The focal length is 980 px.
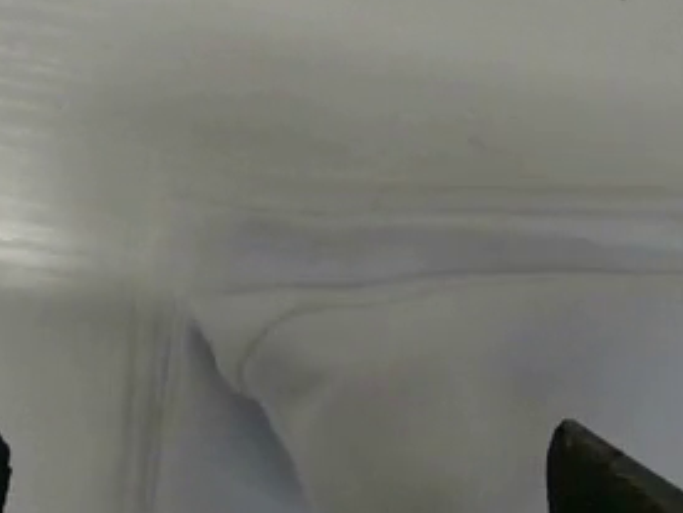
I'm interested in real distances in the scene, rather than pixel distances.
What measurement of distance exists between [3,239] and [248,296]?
5.0cm

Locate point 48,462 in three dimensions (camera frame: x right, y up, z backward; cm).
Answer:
(-6.0, -4.2, -19.4)

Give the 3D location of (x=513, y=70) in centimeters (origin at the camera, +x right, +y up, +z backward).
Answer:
(3.7, 4.0, -21.5)

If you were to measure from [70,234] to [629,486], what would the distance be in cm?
12.5

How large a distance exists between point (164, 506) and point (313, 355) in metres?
0.044

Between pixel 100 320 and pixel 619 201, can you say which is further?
pixel 619 201

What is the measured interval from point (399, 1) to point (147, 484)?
0.114 metres

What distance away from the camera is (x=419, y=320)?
8.25 inches

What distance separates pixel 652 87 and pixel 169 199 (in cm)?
11.0

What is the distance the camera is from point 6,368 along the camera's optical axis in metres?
0.192

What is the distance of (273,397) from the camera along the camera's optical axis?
7.91 inches

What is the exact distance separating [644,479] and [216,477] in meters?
0.109

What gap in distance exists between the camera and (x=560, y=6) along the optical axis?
21.7 centimetres

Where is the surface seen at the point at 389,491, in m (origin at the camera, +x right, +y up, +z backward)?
(0.010, -0.050, -0.205)

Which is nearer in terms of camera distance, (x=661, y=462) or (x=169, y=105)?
(x=169, y=105)

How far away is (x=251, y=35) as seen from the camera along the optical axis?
0.662ft

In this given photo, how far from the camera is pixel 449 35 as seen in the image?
211 mm

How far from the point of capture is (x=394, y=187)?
209 mm

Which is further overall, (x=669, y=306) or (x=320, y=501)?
(x=669, y=306)

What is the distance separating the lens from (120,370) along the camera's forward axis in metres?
0.197

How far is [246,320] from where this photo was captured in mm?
201
